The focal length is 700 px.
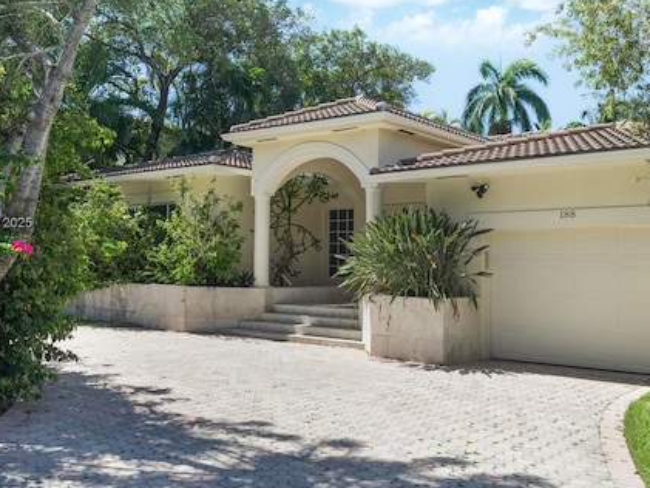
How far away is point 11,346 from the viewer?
28.9ft

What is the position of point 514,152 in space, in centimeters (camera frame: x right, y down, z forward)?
(365, -177, 1347)

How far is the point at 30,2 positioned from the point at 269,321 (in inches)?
409

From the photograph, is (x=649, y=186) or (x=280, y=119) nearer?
(x=649, y=186)

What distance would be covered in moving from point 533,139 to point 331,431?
29.9ft

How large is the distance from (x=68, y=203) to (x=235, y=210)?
989 centimetres

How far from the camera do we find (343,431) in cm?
818

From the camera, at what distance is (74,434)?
25.7 feet

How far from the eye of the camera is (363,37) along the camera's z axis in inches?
1376

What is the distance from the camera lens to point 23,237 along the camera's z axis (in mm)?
8333

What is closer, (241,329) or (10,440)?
(10,440)

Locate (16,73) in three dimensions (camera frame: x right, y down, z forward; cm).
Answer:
(-413, -228, 938)

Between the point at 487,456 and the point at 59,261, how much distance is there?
5.88 meters

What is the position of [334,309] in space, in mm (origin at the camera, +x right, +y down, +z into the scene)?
(230, 1612, 17427)

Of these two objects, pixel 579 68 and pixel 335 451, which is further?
pixel 579 68

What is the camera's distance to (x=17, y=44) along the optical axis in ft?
33.7

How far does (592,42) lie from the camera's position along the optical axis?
880 cm

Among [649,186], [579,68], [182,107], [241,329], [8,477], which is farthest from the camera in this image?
[182,107]

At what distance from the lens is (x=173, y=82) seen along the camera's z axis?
3274cm

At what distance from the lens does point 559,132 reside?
15.2m

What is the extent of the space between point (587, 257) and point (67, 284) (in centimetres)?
915

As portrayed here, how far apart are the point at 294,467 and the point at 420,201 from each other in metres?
13.2

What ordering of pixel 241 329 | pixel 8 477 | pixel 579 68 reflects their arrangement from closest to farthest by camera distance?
1. pixel 8 477
2. pixel 579 68
3. pixel 241 329
